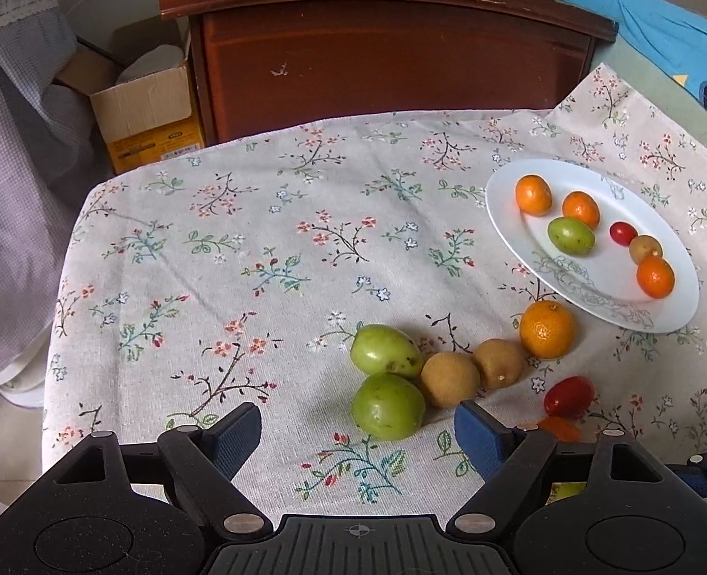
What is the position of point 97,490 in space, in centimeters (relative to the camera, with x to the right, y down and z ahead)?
(-5.2, 3.9, 5.9)

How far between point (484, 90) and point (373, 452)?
39.1cm

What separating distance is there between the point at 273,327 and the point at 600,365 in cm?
19.7

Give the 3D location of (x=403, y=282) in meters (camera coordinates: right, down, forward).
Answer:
(0.031, -0.003, 0.242)

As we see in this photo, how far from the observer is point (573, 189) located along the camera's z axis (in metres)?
0.323

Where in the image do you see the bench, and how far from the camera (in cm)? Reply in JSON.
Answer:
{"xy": [211, 244], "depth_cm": 26.3}

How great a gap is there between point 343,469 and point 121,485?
0.119 meters

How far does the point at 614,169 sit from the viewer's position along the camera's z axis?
1.216 ft

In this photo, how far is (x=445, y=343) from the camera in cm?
21.2

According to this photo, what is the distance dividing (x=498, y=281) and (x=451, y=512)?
151 millimetres

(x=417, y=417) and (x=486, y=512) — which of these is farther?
(x=417, y=417)

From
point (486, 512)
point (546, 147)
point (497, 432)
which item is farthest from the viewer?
point (546, 147)

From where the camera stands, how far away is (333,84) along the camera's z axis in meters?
0.338

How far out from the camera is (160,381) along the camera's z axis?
190 mm

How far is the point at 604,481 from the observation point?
6.0 centimetres

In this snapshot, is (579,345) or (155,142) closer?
(579,345)

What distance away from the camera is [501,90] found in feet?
1.272

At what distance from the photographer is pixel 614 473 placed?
2.82 inches
